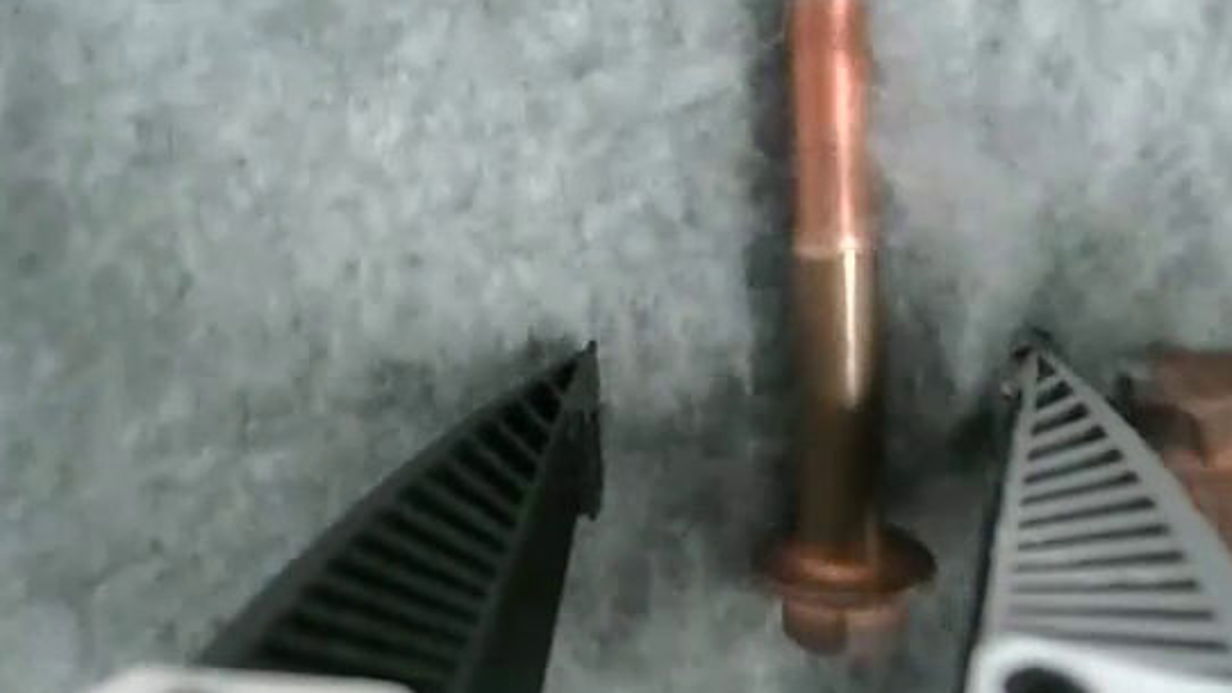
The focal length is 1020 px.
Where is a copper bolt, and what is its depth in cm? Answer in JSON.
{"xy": [844, 573], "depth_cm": 11.8}
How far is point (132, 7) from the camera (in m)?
0.124
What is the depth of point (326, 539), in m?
0.096
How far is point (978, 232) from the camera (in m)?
0.120
